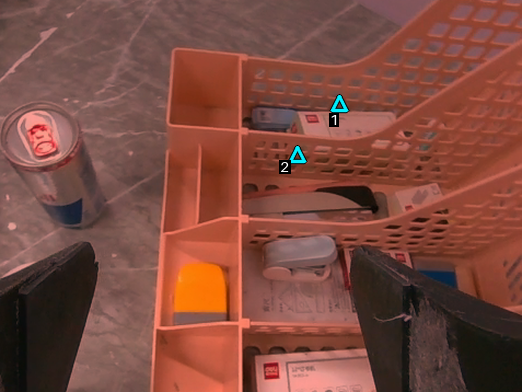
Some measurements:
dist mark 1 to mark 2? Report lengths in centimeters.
10.1
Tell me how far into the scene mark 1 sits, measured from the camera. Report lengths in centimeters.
47.0
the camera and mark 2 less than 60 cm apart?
yes
